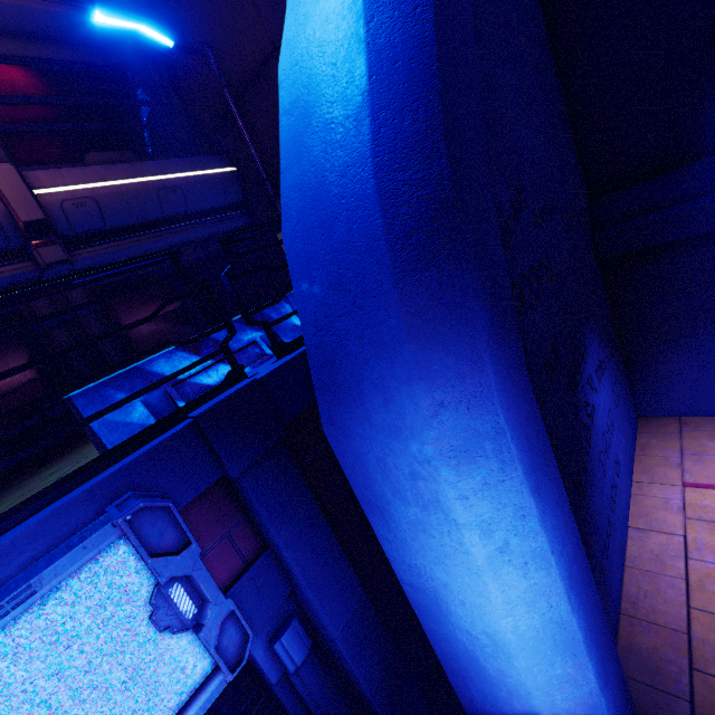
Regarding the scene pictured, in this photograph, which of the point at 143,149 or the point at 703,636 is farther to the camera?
the point at 143,149

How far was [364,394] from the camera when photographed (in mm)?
2312

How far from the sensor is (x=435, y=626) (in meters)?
3.02

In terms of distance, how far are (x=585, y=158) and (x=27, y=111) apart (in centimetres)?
1102

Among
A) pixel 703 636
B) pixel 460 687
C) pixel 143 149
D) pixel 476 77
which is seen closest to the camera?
pixel 476 77

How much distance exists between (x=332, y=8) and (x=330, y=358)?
230 centimetres

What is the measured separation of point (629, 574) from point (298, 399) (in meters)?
5.13

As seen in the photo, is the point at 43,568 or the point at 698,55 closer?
the point at 43,568

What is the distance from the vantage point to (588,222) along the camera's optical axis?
245 inches

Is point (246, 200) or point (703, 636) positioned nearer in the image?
point (703, 636)

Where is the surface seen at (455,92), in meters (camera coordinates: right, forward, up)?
(0.59, 2.14, 1.59)

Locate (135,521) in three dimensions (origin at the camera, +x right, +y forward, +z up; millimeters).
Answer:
(-1290, 2080, -952)

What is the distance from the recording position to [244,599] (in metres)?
3.02

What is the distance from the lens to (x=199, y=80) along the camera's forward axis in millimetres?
8641

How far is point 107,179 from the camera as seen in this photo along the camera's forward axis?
7121 mm

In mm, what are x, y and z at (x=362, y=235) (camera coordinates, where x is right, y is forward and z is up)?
(30, 2109, 722)

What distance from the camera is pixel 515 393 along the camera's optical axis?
2217 mm

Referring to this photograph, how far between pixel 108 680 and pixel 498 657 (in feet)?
8.43

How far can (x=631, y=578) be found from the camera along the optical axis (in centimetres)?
477

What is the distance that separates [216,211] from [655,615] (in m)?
11.0

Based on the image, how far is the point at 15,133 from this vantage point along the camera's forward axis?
7184 mm

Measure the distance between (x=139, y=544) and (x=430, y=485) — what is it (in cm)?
174

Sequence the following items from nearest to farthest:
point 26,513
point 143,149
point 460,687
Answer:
point 26,513
point 460,687
point 143,149
